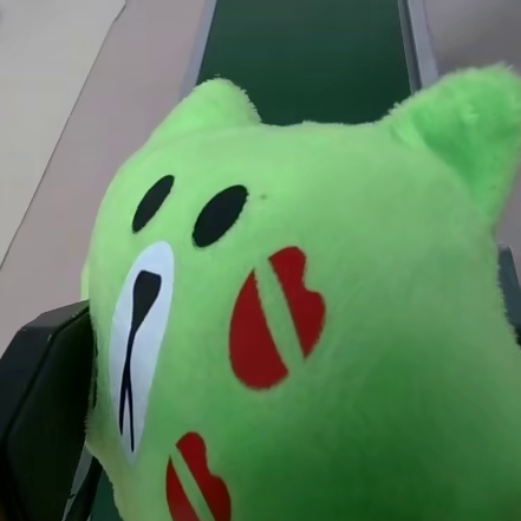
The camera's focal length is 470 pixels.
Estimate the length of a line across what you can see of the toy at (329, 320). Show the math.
Real size ≈ 6.6 cm
Opposite edges: (95, 331), (504, 312)
Size in the image = √((504 − 95)² + (331 − 312)²) = 409 px
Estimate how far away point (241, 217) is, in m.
0.066
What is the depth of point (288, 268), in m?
0.061
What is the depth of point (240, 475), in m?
0.062
